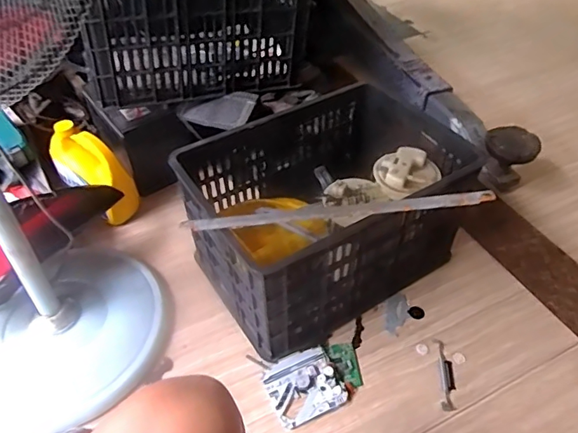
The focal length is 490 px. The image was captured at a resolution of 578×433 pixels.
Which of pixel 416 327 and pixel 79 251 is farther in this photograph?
pixel 79 251

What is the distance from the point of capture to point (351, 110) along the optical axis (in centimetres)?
107.0

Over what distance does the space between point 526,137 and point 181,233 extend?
805mm

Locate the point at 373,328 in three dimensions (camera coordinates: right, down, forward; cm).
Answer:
(16.1, 21.4, 93.6)

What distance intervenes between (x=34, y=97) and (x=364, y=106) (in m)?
0.827

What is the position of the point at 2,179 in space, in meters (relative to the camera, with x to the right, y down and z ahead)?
(-0.585, -0.076, 1.002)

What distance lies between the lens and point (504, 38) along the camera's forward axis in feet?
5.999

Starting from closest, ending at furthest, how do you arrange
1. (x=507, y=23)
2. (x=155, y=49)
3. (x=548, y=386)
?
(x=548, y=386)
(x=155, y=49)
(x=507, y=23)

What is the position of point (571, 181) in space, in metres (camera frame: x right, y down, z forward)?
(0.686, -0.086, 1.192)

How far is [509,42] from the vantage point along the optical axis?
178.8 cm

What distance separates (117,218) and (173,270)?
0.193 meters

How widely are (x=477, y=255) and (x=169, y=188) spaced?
0.741 metres

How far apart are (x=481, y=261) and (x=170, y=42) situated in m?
0.785

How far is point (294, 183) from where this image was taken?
116.9 cm

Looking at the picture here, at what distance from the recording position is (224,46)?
1040mm

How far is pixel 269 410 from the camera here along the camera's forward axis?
2.729 ft

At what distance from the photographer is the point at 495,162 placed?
1.151 meters

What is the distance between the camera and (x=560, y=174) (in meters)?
1.208

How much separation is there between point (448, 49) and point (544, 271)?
990 mm

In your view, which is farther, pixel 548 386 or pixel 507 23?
pixel 507 23

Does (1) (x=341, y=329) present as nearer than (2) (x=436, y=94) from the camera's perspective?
Yes

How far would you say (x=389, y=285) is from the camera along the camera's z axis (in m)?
0.968

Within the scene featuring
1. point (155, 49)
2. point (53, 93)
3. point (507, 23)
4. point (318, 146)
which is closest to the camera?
point (155, 49)
